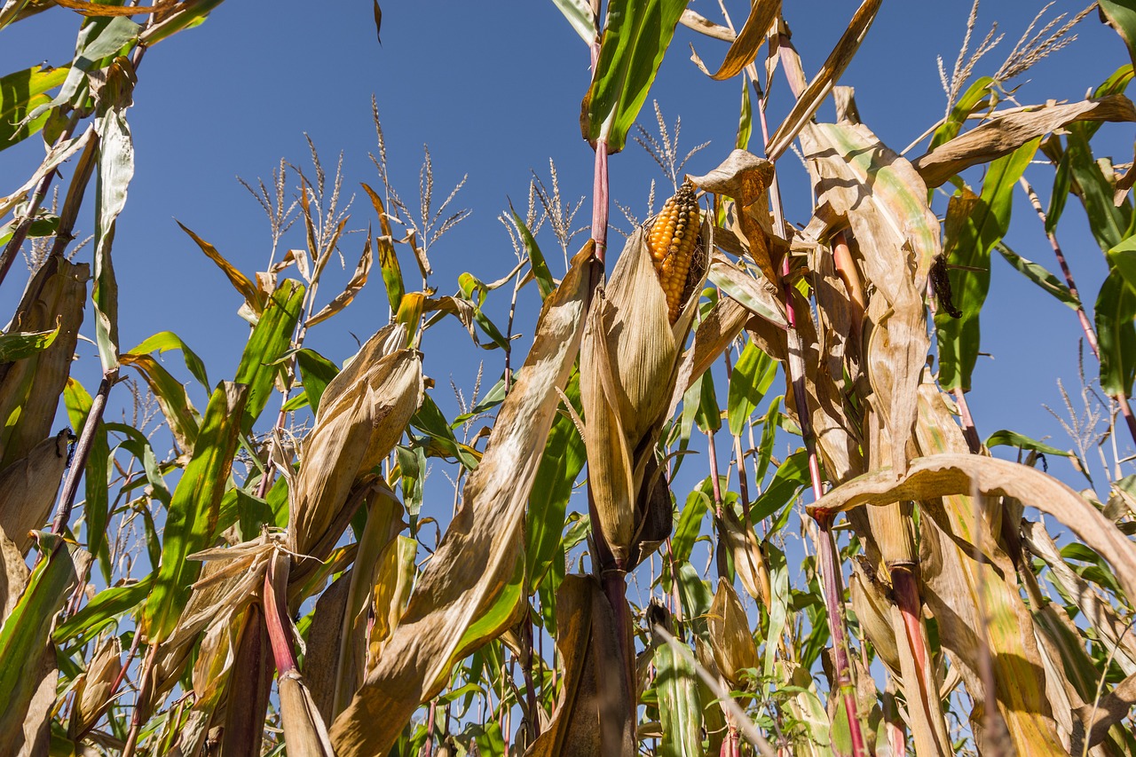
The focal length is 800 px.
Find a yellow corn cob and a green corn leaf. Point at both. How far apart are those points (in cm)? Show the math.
Yellow corn cob: at (674, 246), depth ≈ 63.4 cm
Green corn leaf: at (195, 509), depth ≈ 71.9 cm
Difference across the image ≈ 47.4 cm
Depth difference = 71.9 − 63.4 = 8.5 cm
Total distance = √(difference across the image² + depth difference²) = √(47.4² + 8.5²) = 48.2 cm
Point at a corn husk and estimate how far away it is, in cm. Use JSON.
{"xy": [628, 395], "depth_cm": 51.5}
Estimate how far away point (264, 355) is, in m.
0.88
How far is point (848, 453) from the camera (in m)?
0.64
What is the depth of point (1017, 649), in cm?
48.3
